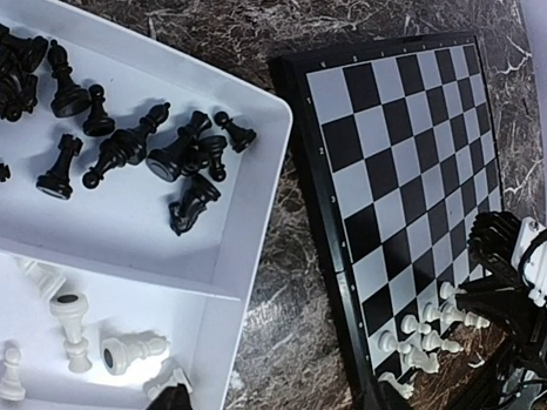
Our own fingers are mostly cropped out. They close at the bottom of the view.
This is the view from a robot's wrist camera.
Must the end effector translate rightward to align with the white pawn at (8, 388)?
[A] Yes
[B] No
B
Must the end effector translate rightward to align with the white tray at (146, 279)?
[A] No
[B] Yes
A
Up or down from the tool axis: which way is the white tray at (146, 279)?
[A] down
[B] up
A
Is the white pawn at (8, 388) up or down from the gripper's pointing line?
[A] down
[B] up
A
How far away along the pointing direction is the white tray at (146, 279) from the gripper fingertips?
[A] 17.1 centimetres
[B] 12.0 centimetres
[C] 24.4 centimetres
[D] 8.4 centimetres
D
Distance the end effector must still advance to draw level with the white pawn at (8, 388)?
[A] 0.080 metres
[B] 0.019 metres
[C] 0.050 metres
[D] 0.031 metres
D
